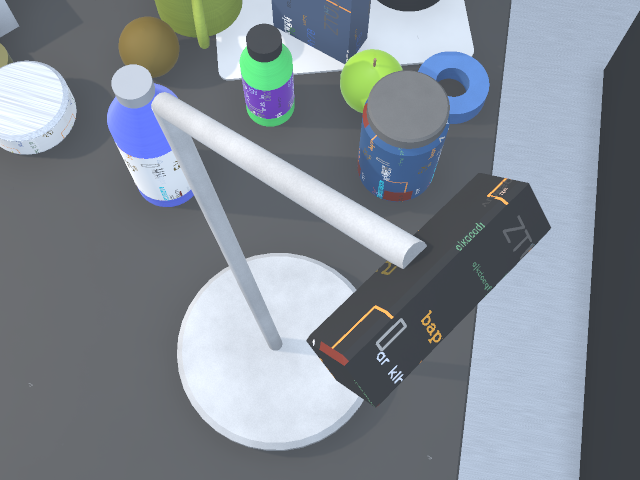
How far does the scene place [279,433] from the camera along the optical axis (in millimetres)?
651

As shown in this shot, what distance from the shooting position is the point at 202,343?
0.677 metres

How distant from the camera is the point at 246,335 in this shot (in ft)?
2.231

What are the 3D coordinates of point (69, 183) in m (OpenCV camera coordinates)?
(-0.232, -0.052, 0.749)

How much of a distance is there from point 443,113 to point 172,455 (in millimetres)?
354

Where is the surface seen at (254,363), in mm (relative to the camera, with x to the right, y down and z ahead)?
(-54, 103, 672)

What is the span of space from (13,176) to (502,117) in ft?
3.360

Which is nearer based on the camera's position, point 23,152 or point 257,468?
point 257,468

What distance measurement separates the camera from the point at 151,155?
64.5cm

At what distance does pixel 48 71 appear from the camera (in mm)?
751

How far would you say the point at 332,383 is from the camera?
66.6cm

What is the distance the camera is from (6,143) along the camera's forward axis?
73.7 centimetres

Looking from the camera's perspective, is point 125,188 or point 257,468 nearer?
point 257,468

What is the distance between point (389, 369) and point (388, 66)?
1.680 feet

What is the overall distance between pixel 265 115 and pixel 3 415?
34.7cm

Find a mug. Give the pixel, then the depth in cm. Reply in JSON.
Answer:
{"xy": [188, 9], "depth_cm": 76.2}

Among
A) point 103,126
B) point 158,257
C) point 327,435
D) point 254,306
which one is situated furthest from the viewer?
point 103,126

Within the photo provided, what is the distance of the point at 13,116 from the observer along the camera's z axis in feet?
2.408
